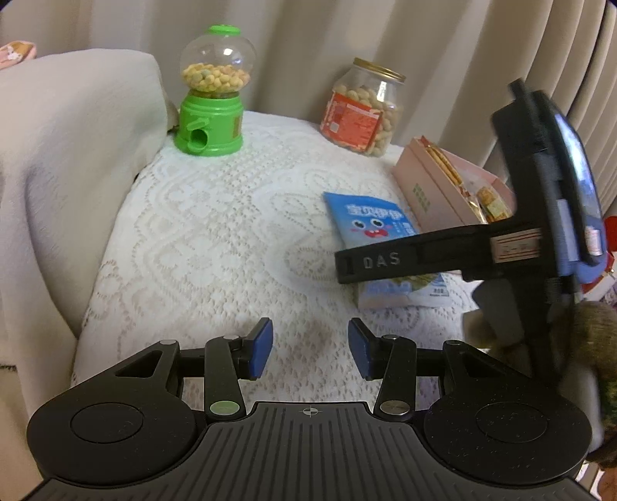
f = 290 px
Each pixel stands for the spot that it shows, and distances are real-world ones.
The estimated distance from point (130, 296) to point (235, 122) is 0.232 meters.
In the real scene, point (92, 304) and point (181, 150) are separated by 0.214 meters, point to point.
Point (139, 75) sits 0.190 meters from the camera.
Point (264, 241) appears at a camera distance of 0.236 meters.
The range from the camera to point (72, 340) is 0.125 meters.
